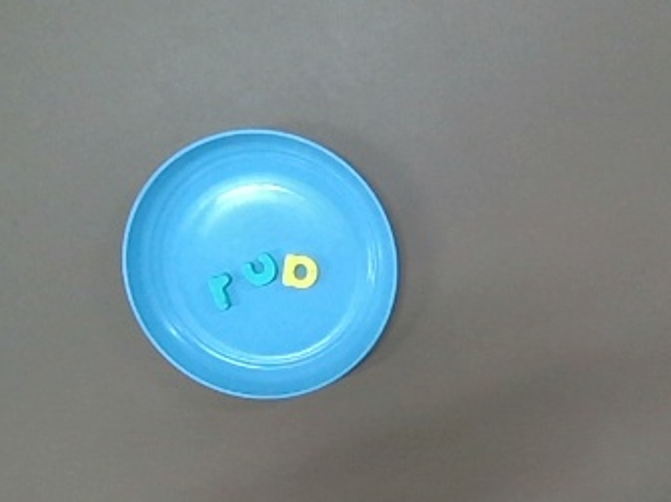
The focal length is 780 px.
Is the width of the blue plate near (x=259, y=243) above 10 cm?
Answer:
Yes
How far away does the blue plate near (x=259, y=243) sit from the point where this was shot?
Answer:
57.7 cm
